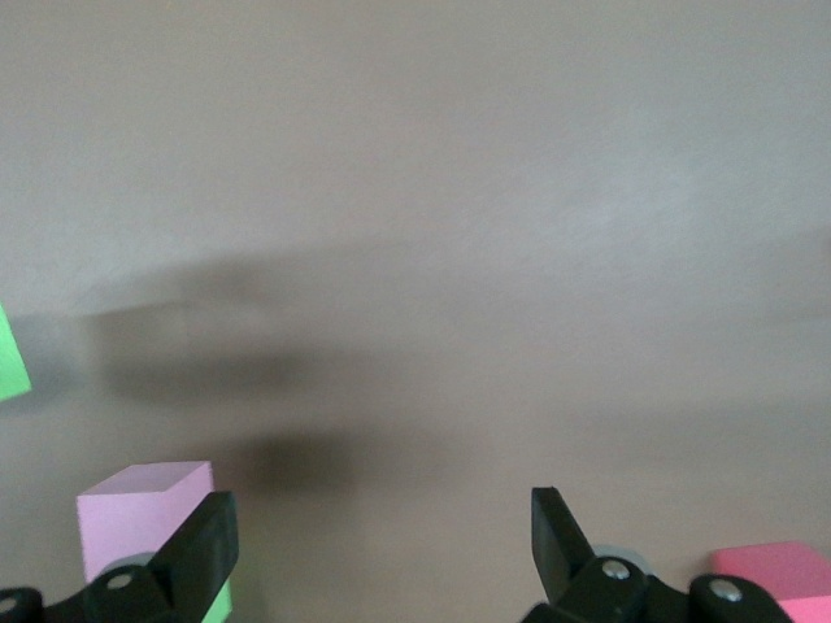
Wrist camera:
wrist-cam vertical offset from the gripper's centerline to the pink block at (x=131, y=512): 3.3 inches down
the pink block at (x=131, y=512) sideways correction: 6.7 inches to the left
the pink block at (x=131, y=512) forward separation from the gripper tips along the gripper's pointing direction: 5.7 inches
